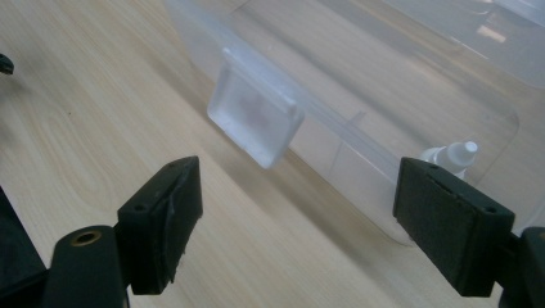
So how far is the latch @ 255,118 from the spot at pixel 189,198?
4.5 inches
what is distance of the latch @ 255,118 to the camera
7.6 inches
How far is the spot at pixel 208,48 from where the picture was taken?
8.6 inches
